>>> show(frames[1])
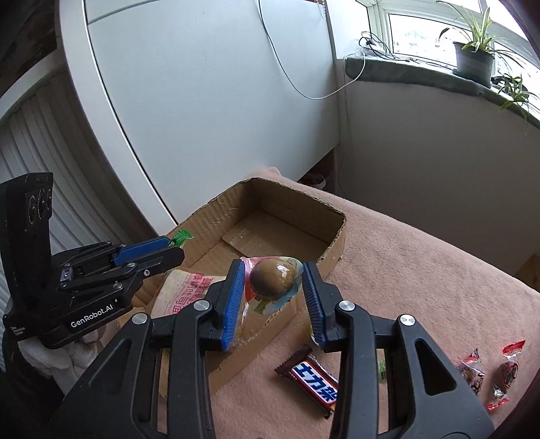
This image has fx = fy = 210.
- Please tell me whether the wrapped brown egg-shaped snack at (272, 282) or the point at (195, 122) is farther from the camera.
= point at (195, 122)
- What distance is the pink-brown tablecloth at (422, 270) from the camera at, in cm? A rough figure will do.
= 20
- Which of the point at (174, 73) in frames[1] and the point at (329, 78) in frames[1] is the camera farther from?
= point at (329, 78) in frames[1]
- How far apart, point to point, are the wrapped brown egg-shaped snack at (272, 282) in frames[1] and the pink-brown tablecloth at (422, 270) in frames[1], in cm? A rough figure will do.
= 21
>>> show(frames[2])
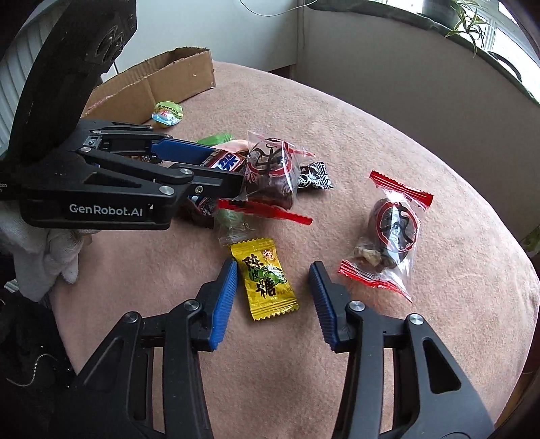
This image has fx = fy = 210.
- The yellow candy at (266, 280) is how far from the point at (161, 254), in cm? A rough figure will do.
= 7
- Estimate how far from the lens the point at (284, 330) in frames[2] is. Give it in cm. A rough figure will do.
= 10
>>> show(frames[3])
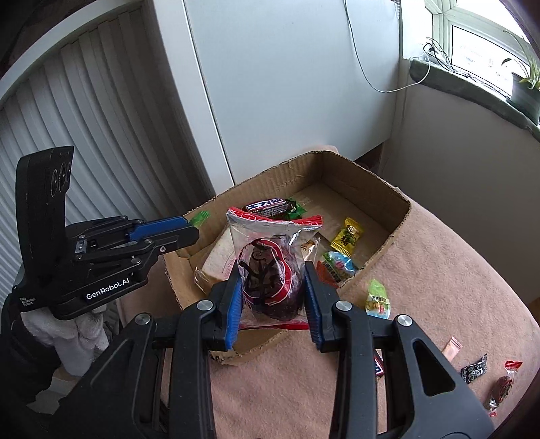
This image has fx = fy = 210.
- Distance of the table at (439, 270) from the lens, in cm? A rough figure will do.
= 19
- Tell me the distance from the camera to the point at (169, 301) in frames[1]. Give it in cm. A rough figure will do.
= 19
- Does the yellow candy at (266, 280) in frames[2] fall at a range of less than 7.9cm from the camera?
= No.
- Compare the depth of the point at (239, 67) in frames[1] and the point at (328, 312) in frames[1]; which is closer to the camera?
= point at (328, 312) in frames[1]
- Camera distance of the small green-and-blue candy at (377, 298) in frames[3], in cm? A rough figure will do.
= 18
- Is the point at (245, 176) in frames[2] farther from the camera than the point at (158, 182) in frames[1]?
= No.
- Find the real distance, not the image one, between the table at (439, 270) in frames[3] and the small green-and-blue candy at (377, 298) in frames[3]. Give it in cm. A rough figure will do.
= 11
